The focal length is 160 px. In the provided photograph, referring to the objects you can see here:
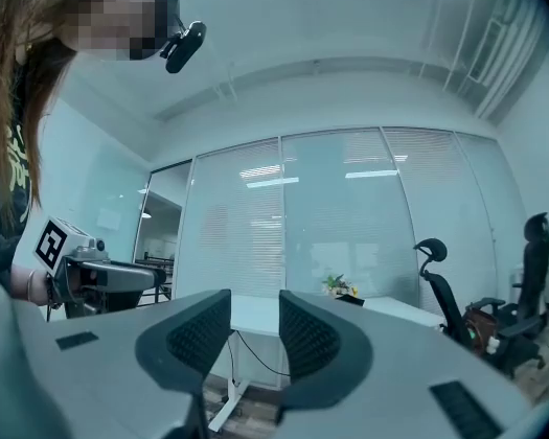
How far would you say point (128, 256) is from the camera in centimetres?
154.2

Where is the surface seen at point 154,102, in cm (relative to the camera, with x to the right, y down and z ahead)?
(-197.2, -198.7, 178.8)

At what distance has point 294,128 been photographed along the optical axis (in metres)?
1.617

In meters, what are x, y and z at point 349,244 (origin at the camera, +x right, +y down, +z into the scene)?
(0.603, 0.197, 1.211)

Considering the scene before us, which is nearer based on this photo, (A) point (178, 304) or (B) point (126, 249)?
(A) point (178, 304)

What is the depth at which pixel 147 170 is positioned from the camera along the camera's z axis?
197.1 cm

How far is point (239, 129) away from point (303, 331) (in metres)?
2.142

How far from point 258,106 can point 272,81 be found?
26.26 inches

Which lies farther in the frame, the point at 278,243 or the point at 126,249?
the point at 126,249

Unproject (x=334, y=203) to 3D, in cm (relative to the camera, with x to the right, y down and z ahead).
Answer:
(51.4, -13.6, 132.3)

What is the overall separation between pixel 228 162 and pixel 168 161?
107.9 cm

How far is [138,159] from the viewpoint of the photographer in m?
1.774

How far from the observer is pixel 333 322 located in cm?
6.7

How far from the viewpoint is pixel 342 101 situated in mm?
1607

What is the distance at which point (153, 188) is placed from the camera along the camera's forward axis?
1.981m

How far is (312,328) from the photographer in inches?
3.02

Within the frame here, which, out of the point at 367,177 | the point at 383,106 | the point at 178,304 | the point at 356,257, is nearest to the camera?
the point at 178,304

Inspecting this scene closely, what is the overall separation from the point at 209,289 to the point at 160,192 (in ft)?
5.359

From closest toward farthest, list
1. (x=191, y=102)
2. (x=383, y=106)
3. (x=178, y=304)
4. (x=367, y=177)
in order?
1. (x=178, y=304)
2. (x=367, y=177)
3. (x=383, y=106)
4. (x=191, y=102)

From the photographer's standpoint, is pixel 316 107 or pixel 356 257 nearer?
pixel 356 257

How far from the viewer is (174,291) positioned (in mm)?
1357

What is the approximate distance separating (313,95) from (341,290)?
7.221 feet

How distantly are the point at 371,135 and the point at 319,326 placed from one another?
76.07 inches
